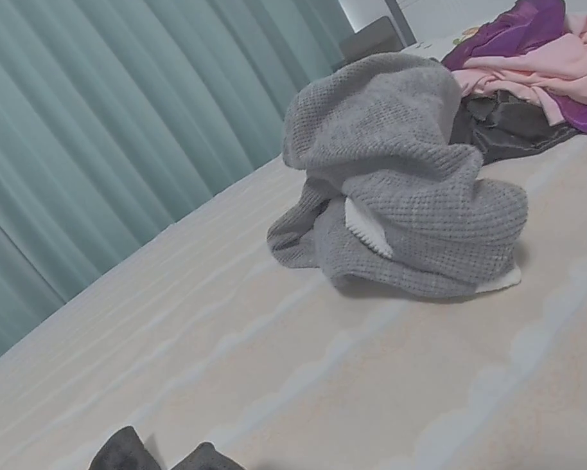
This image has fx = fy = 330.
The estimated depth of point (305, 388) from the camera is 15.5 centimetres.
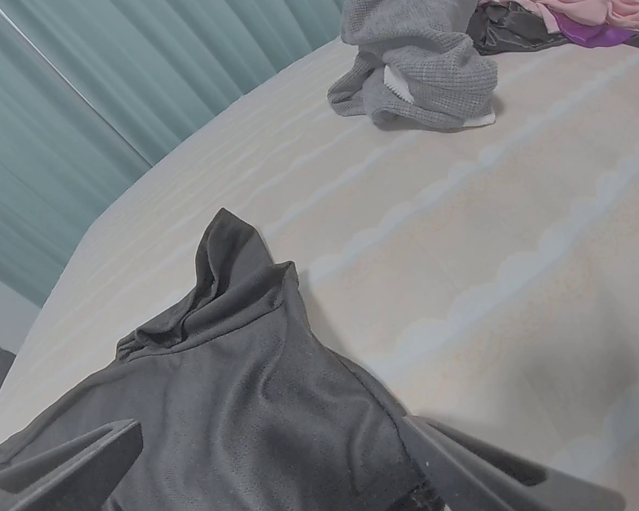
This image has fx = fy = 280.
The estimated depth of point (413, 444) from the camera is 8.1 centimetres.
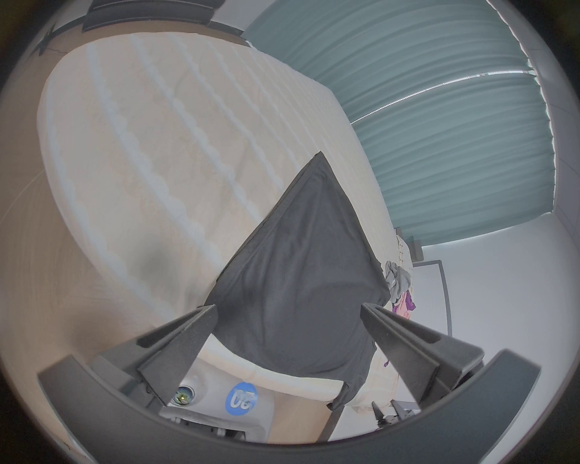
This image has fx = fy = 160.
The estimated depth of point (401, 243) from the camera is 139.7 centimetres.
